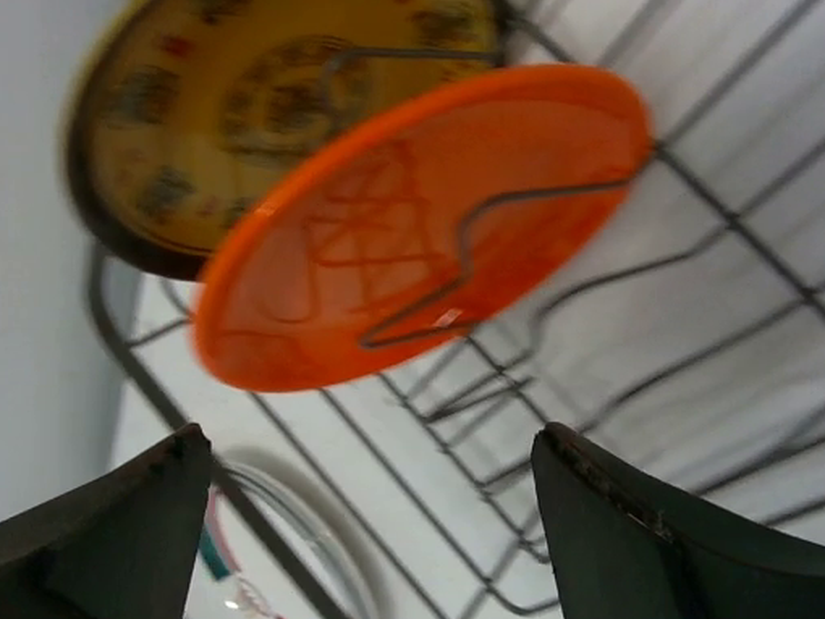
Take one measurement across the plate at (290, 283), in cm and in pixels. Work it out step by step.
Real span ≈ 13.3 cm
Edge pixels: (195, 336), (646, 111)
Span in pixels = √((646 - 195)² + (336 - 111)²) = 504 px
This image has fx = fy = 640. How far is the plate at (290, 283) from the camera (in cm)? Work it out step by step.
Distance from the camera = focal length × real span / span in pixels = 640 × 13.3 / 504 = 16.9 cm
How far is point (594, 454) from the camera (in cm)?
11.8
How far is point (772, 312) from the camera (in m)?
0.207
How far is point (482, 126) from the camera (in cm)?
14.4
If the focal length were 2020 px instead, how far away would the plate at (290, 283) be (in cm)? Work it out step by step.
Distance from the camera = focal length × real span / span in pixels = 2020 × 13.3 / 504 = 53.3 cm
